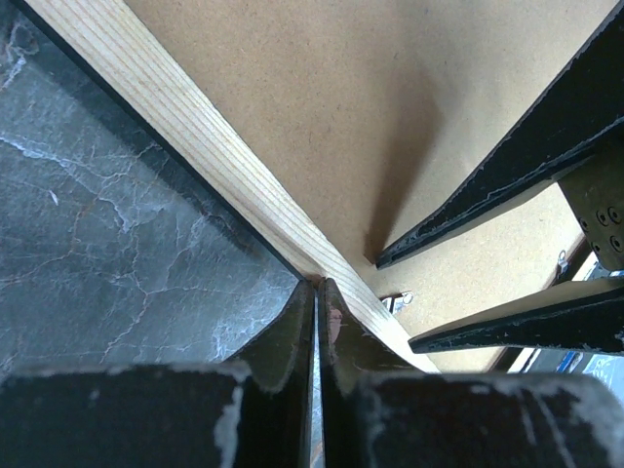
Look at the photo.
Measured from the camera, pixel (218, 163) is 12 cm away.
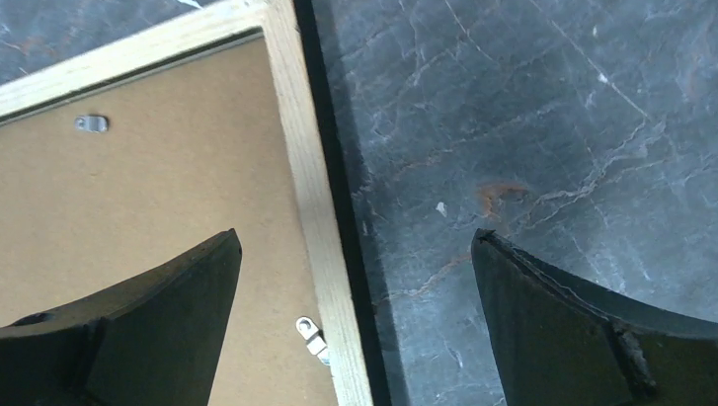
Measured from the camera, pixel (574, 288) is 9 cm away.
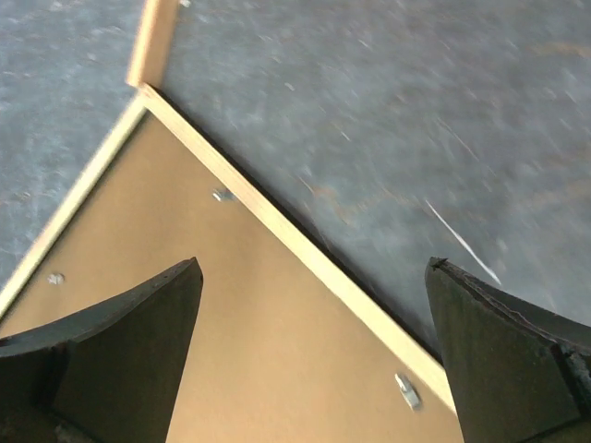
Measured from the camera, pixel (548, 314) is 9 cm away.
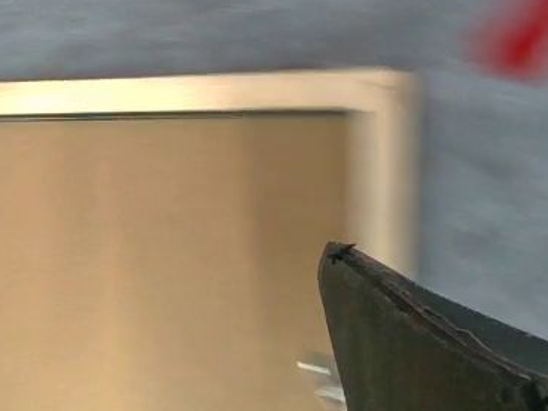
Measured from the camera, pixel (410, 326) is 11 cm away.
